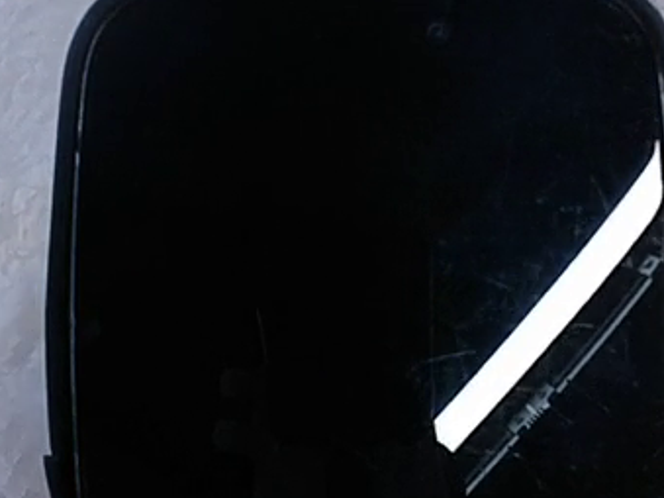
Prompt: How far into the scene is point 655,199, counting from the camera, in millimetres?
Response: Somewhere near 73 millimetres.

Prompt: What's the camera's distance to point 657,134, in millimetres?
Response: Close to 74 millimetres.

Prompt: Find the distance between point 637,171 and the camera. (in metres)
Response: 0.074 metres from the camera.

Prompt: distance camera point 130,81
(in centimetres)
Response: Estimated at 7.6 centimetres.

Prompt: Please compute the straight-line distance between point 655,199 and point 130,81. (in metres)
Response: Roughly 0.062 metres.

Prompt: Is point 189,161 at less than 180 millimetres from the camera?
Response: Yes

